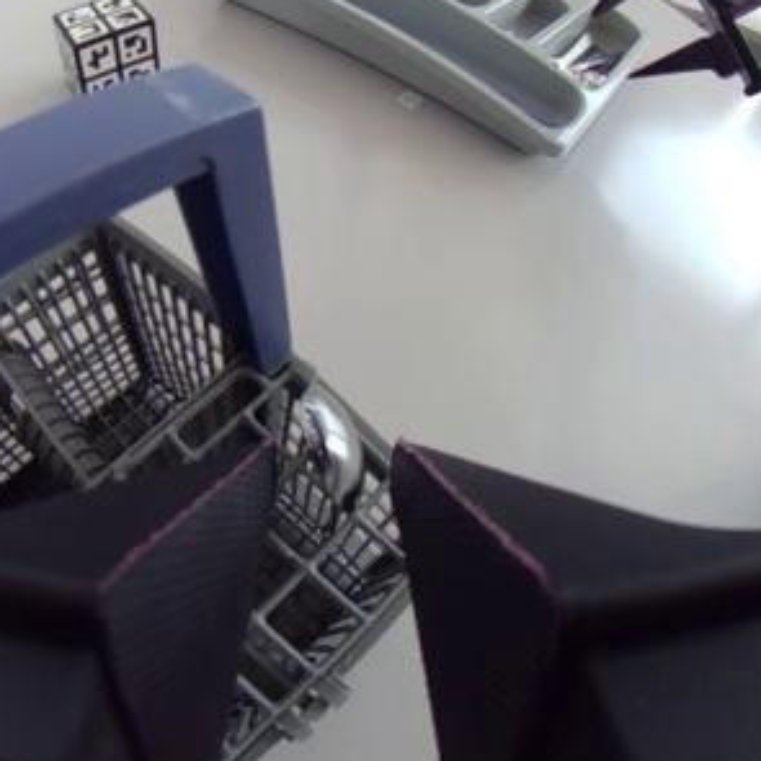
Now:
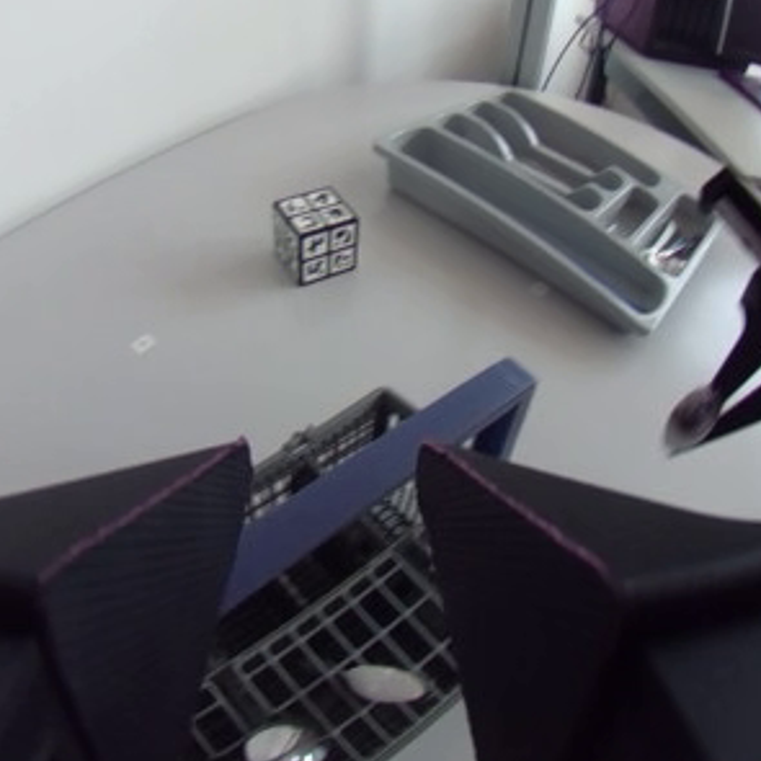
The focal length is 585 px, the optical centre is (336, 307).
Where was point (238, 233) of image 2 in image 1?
[35, 64]
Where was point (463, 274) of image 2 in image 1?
[307, 86]
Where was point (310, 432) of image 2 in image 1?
out of view
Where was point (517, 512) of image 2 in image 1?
on the gripper
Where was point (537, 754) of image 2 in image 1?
on the gripper
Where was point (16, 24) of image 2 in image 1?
out of view
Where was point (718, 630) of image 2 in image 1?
on the gripper
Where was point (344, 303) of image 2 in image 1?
hidden
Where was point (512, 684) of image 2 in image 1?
on the gripper
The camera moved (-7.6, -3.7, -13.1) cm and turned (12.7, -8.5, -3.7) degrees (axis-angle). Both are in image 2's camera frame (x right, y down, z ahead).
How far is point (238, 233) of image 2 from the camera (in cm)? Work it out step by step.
Match in image 1: (35, 64)
Lens distortion: too large to triangulate
Estimated depth: about 61.0 cm
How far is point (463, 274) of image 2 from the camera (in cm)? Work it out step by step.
Match in image 1: (307, 86)
Lens distortion: too large to triangulate
Estimated depth: about 57.0 cm
